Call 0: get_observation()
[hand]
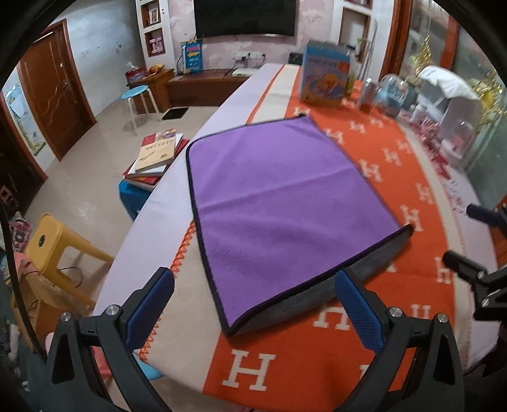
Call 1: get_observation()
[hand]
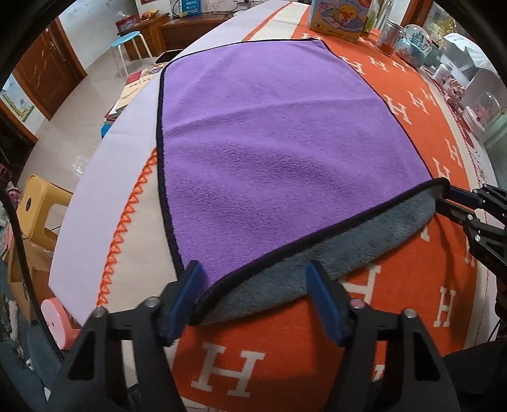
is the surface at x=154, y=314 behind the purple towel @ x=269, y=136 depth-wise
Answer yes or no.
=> No
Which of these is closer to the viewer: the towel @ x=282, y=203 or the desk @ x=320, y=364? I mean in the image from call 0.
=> The desk
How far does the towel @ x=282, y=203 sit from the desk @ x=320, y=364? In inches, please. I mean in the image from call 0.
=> About 8.3 inches
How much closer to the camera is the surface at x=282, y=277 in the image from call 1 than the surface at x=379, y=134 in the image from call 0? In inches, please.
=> 11.2 inches
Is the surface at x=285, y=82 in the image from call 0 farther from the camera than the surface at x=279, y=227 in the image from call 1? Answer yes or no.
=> Yes
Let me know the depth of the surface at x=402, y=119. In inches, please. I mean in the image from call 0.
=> About 19.5 inches
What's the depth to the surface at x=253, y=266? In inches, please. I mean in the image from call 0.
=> About 8.5 inches
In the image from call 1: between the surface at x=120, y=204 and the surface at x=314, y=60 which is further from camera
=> The surface at x=314, y=60
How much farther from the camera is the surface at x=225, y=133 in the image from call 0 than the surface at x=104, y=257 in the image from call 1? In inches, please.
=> 9.1 inches
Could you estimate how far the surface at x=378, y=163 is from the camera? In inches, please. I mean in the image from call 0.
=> About 13.1 inches
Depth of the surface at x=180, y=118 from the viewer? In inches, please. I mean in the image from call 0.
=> About 72.1 inches
